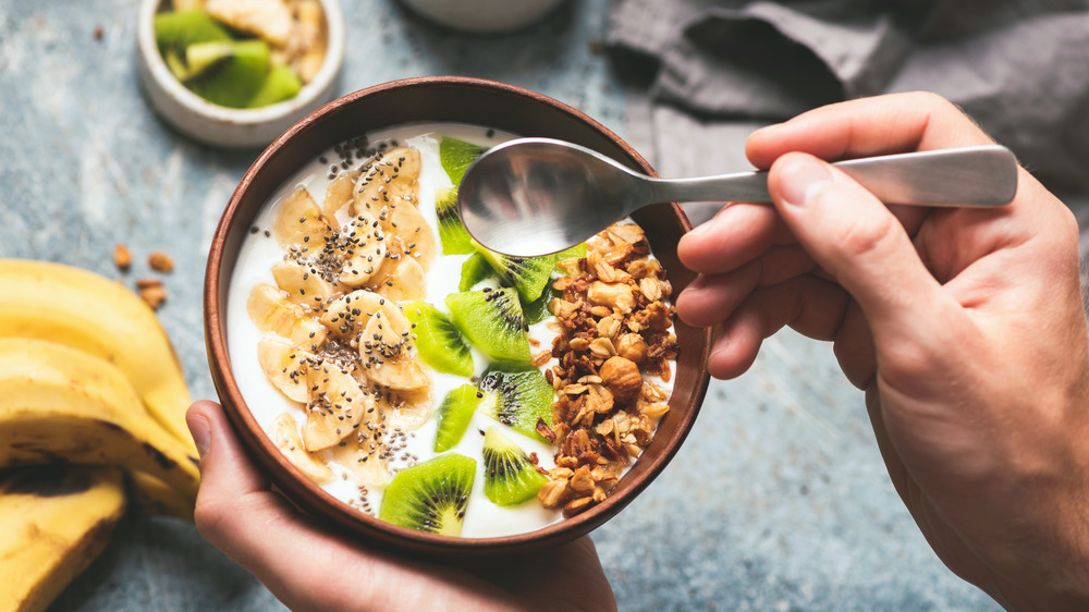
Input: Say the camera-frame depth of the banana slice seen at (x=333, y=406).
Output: Around 34.9cm.
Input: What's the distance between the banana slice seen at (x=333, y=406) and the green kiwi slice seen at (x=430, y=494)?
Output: Around 3.8cm.
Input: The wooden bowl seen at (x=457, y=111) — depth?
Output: Around 38.8cm.
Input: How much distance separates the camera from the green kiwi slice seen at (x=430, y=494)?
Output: Around 34.8cm.
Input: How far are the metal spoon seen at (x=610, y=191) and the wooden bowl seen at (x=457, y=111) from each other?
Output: Around 6.8cm.
